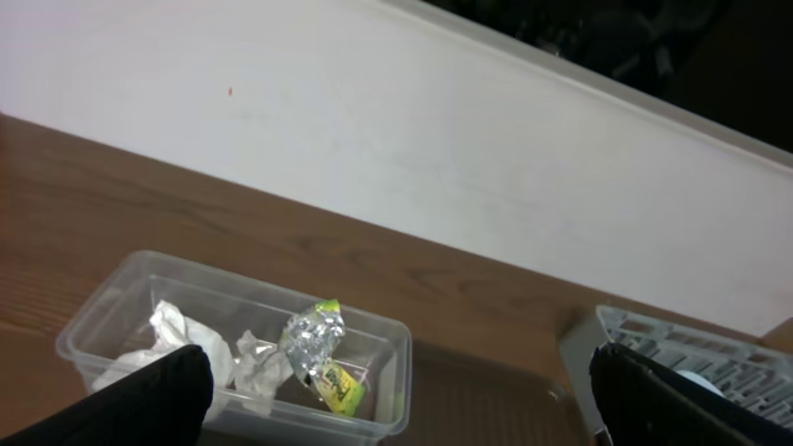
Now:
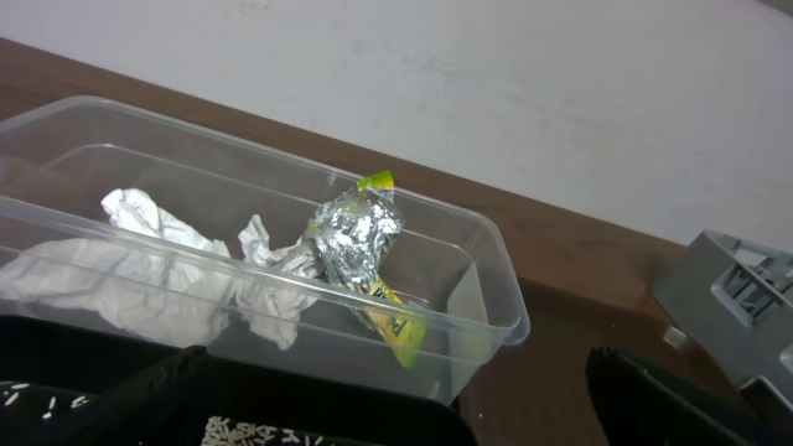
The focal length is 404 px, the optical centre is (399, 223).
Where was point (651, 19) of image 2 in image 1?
[572, 133]
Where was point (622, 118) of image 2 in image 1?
[553, 201]
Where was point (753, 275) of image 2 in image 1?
hidden
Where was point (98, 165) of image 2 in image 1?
[146, 287]
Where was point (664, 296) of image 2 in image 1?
[565, 353]
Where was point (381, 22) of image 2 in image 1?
[354, 129]
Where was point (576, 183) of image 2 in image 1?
[517, 247]
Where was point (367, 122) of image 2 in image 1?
[344, 197]
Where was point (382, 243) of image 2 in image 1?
[333, 341]
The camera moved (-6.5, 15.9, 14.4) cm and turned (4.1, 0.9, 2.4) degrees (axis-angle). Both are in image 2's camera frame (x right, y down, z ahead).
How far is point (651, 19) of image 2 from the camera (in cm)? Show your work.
Match in image 1: (572, 133)
Lens distortion: small
Without the rotation = (572, 133) rotated by (-4.1, -0.9, -2.4) degrees = (559, 157)
Disparity in y = 157 - 19 = 138 px
Pixels from centre = 157 - 223 = -66 px
Depth = (focal length * move down - pixels from centre * move ahead) / disparity = (404 * 15.9 - (-66) * 14.4) / 138 = (6423.6 - (-950.4)) / 138 = 7374 / 138 = 53.4 cm
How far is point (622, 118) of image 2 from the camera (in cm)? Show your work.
Match in image 1: (553, 201)
Lens distortion: small
Without the rotation = (553, 201) rotated by (-4.1, -0.9, -2.4) degrees = (545, 224)
Disparity in y = 224 - 118 = 106 px
Pixels from centre = 224 - 223 = 1 px
Depth = (focal length * move down - pixels from centre * move ahead) / disparity = (404 * 15.9 - 1 * 14.4) / 106 = (6423.6 - 14.4) / 106 = 6409.2 / 106 = 60.5 cm
